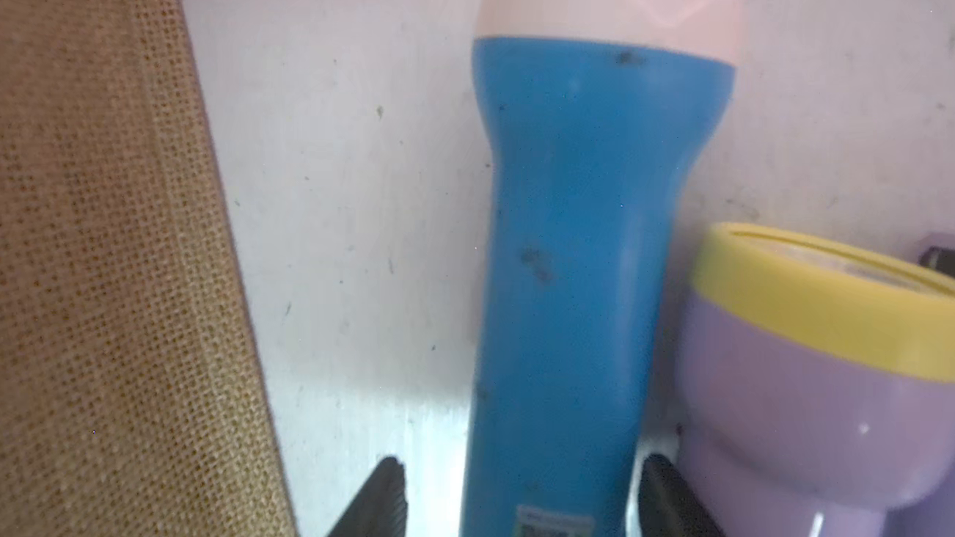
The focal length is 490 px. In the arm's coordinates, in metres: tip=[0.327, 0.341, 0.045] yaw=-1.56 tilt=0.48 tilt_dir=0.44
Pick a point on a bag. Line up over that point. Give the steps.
Bag: at (31, 222)
Where the gripper would land: (527, 484)
Offset right in the image ≈ -0.115 m
Offset up in the image ≈ 0.045 m
Image right, in the arm's axes = (cos(yaw), sin(yaw)) = (cos(-1.56), sin(-1.56)) = (0.011, -1.000)
Image up, in the arm's axes = (-sin(yaw), cos(yaw)) = (1.000, 0.011)
Move = offset right · image right + offset up · image up = -0.115 · (0.011, -1.000) + 0.045 · (1.000, 0.011) = (0.044, 0.115) m
Goal = tip + move = (0.327, 0.341) + (0.044, 0.115) = (0.371, 0.456) m
Distance to move = √(0.044² + 0.115²) = 0.123 m
Lined up already (within 0.02 m)? 0.123 ≥ 0.02, so no
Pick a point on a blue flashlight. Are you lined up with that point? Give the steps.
Blue flashlight: at (573, 260)
Where the gripper would land: (527, 484)
Offset right in the image ≈ 0.009 m
Offset up in the image ≈ 0.042 m
Image right, in the arm's axes = (cos(yaw), sin(yaw)) = (cos(-1.56), sin(-1.56)) = (0.011, -1.000)
Image up, in the arm's axes = (-sin(yaw), cos(yaw)) = (1.000, 0.011)
Move = offset right · image right + offset up · image up = 0.009 · (0.011, -1.000) + 0.042 · (1.000, 0.011) = (0.042, -0.009) m
Goal = tip + move = (0.327, 0.341) + (0.042, -0.009) = (0.369, 0.332) m
Distance to move = √(0.042² + (-0.009)²) = 0.043 m
Lined up (within 0.02 m)? 0.043 ≥ 0.02, so no
